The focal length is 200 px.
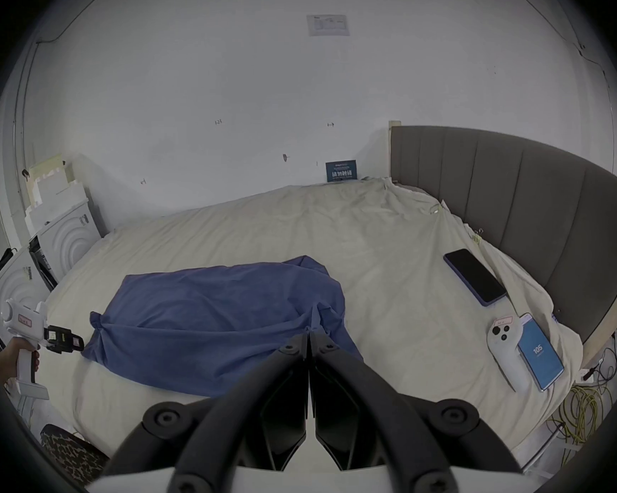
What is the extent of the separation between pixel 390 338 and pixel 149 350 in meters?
0.453

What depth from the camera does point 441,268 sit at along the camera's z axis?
15.00 inches

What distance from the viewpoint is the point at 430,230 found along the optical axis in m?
0.492

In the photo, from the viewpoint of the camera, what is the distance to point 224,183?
1095 millimetres

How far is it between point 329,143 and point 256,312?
0.991m

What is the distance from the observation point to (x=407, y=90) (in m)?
0.852

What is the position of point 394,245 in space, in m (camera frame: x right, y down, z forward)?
(0.212, -0.002, 0.471)

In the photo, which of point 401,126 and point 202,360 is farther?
point 401,126

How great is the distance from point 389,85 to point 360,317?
121.6 centimetres

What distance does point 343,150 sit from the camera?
104.9 centimetres

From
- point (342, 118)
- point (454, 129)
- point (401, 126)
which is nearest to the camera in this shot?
point (454, 129)

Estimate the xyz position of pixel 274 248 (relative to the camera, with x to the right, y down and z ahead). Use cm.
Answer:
(-9.1, 0.7, 54.4)

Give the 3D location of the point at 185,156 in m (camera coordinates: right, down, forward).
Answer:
(-0.735, -0.534, 0.987)

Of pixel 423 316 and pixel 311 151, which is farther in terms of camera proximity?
pixel 311 151

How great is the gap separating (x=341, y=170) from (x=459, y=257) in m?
0.871

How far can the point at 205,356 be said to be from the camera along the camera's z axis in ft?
0.932

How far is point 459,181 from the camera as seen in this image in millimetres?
476

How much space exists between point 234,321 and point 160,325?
188mm

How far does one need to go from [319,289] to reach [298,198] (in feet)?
2.023

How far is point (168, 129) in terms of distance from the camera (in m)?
0.883

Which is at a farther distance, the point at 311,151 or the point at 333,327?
the point at 311,151

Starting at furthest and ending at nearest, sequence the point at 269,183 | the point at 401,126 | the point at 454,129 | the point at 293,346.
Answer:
1. the point at 269,183
2. the point at 401,126
3. the point at 454,129
4. the point at 293,346

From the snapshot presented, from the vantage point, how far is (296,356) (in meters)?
0.080
